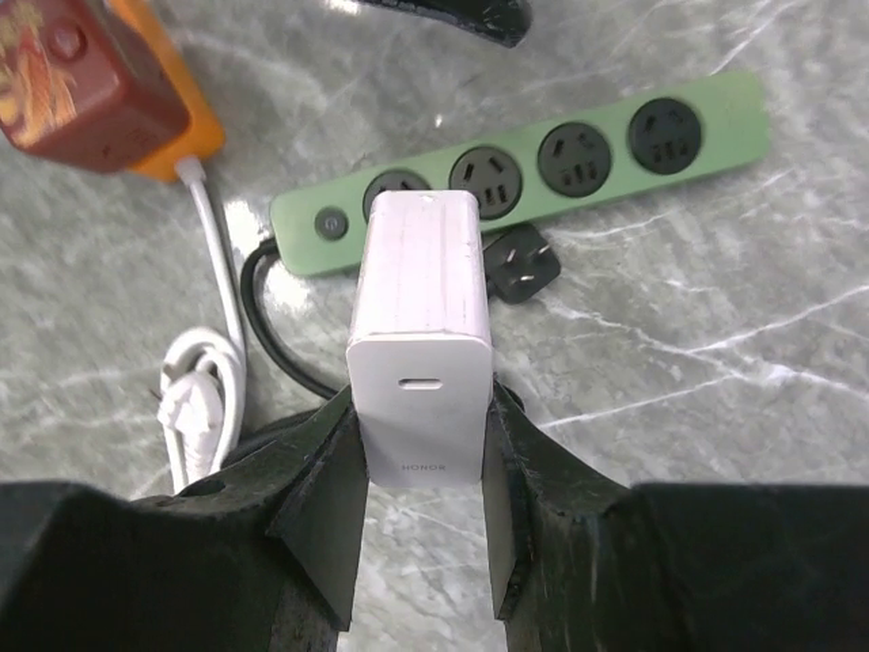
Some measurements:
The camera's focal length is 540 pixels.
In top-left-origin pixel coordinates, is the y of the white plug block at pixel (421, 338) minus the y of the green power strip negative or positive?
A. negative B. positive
B
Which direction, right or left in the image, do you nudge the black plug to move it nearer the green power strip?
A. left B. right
A
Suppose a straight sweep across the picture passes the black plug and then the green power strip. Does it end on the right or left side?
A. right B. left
B
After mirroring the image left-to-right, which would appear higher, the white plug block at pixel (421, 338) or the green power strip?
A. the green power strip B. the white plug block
A
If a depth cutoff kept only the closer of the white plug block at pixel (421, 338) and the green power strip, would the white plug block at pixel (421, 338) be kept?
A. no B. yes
B
